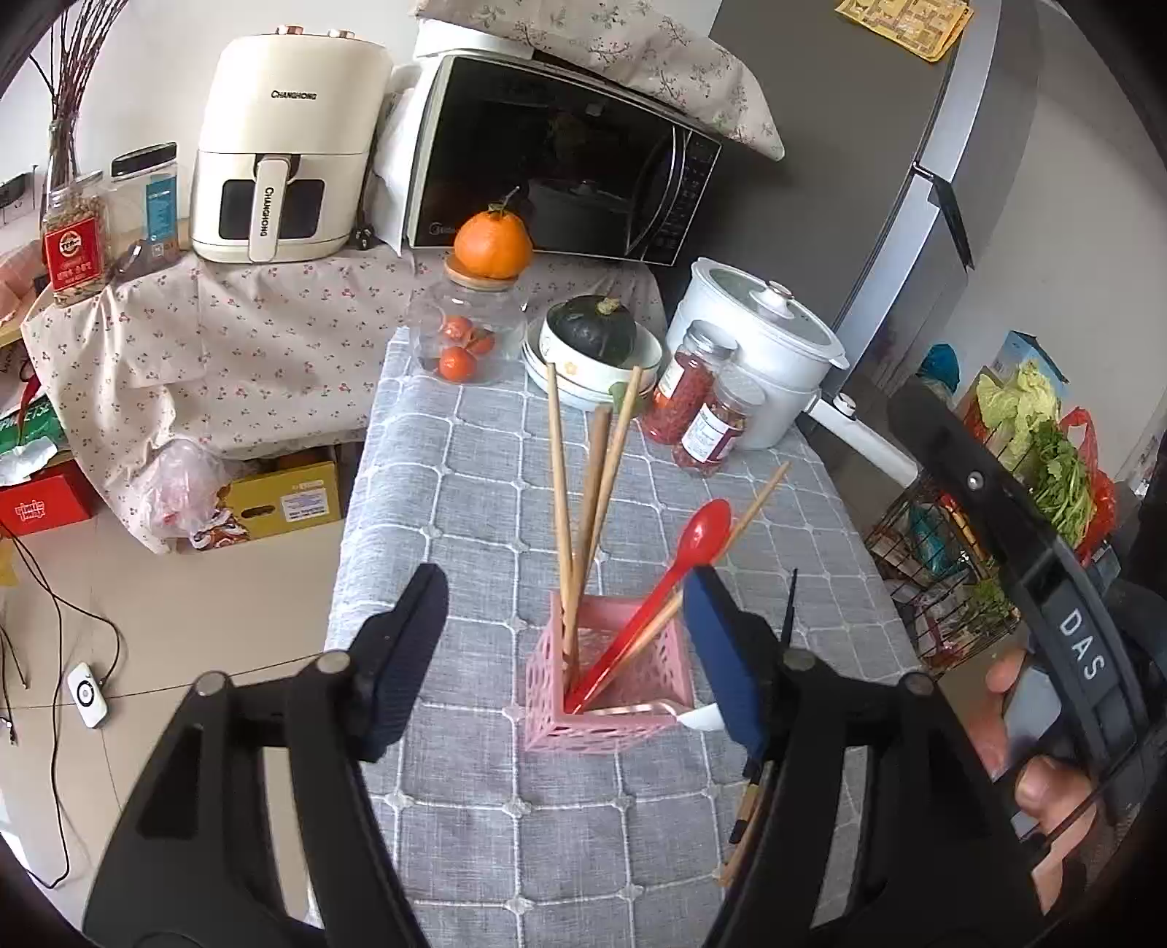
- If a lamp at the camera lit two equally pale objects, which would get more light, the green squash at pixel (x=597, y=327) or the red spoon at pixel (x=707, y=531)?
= the red spoon
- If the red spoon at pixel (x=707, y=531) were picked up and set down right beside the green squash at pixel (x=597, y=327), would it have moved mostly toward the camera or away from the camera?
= away from the camera
